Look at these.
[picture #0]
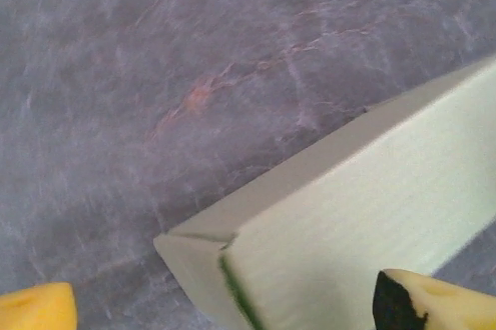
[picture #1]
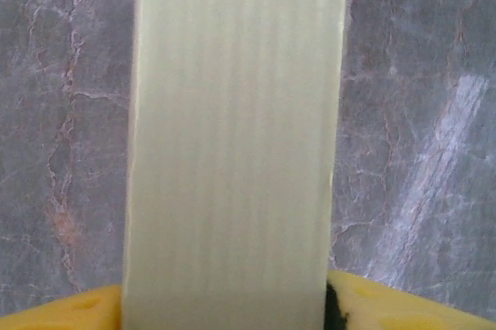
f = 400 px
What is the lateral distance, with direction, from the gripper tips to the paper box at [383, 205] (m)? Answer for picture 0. 0.05 metres to the right
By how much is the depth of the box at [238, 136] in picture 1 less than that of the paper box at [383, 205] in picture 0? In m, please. 0.04 metres
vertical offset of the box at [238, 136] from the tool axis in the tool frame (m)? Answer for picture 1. 0.04 metres up
